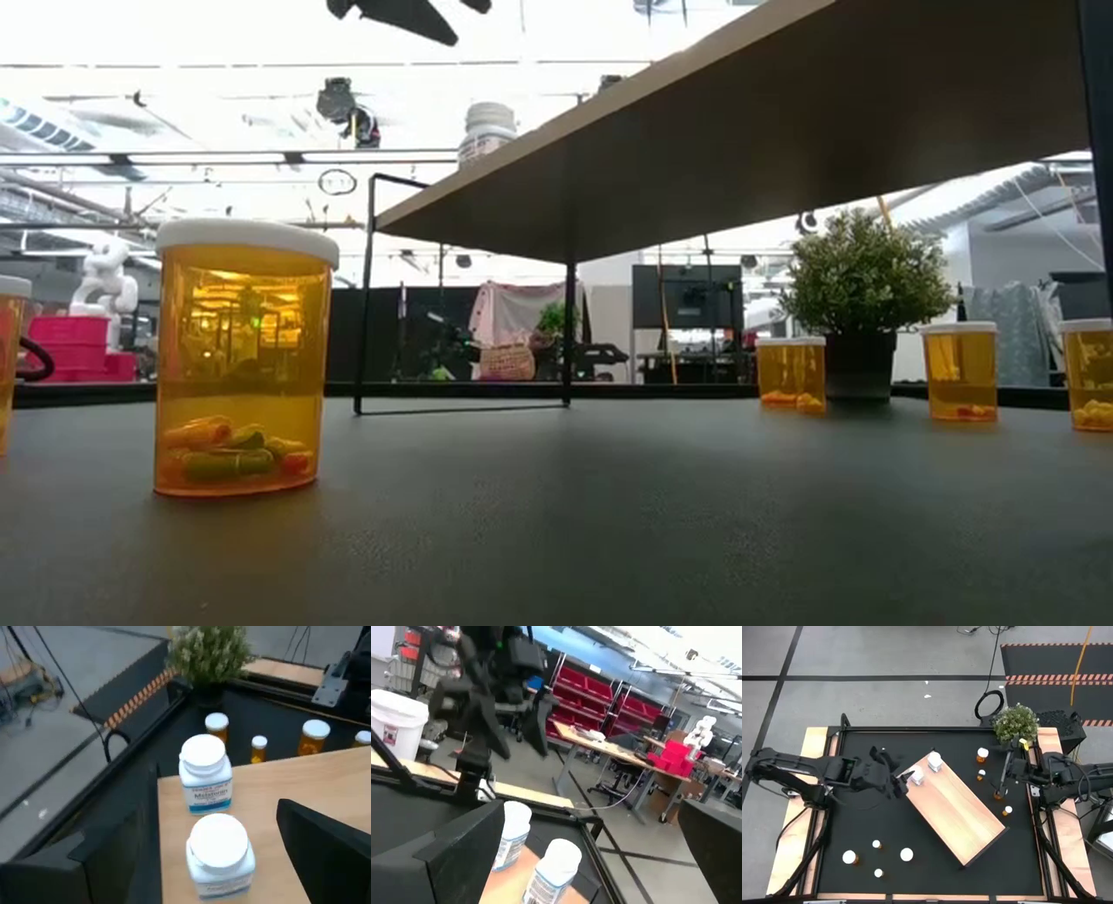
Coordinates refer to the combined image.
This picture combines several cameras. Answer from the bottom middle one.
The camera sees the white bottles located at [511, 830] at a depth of 0.31 metres.
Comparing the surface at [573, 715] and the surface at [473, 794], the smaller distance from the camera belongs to the surface at [473, 794].
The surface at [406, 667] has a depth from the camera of 2.35 metres.
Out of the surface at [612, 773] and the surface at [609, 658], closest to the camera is the surface at [612, 773].
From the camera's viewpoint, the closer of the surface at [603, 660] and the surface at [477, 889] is the surface at [477, 889].
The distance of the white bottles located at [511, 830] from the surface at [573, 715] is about 4.38 metres.
